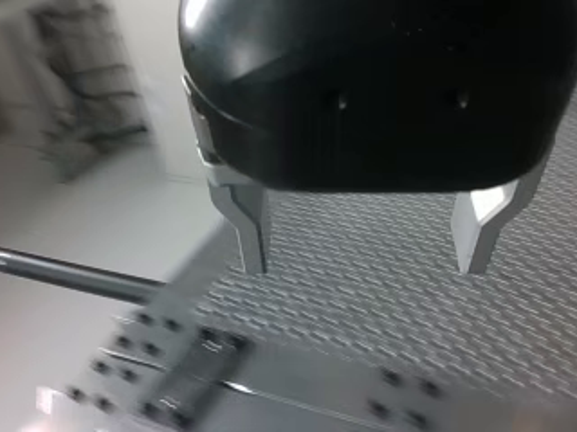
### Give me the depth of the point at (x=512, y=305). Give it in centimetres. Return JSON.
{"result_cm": 46.6}

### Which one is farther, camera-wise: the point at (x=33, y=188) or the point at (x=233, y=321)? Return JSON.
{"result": "point at (x=33, y=188)"}

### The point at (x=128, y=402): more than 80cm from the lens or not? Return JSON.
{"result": false}

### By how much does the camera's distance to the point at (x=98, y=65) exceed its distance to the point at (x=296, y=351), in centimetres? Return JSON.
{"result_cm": 170.3}

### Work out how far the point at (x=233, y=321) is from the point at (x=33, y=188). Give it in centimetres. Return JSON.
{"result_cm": 208.0}

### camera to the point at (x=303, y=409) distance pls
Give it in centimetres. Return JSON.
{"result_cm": 41.3}

